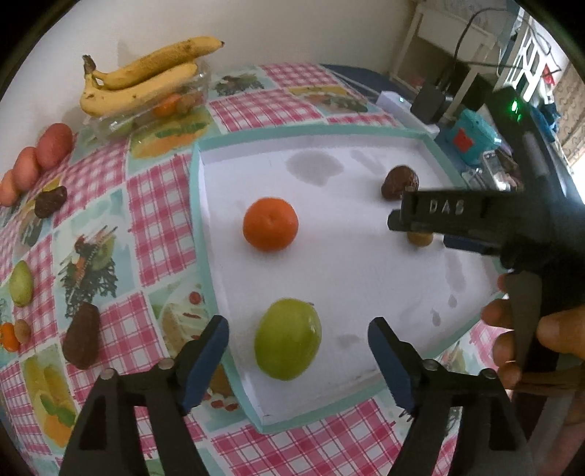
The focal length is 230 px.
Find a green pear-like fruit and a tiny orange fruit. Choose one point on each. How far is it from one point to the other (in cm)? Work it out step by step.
Green pear-like fruit: pixel (287, 341), depth ~ 11.9 cm
Tiny orange fruit: pixel (271, 222), depth ~ 14.6 cm
Gap across the image ~ 7.1 cm
Depth gap = 14.6 - 11.9 = 2.7 cm
Distance = sqrt(gap across the image**2 + depth gap**2) = sqrt(7.1**2 + 2.7**2) = 7.6 cm
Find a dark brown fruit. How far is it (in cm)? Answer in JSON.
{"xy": [401, 177], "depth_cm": 19.1}
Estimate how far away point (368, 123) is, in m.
0.260
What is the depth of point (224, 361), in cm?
11.4
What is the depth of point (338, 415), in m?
0.133
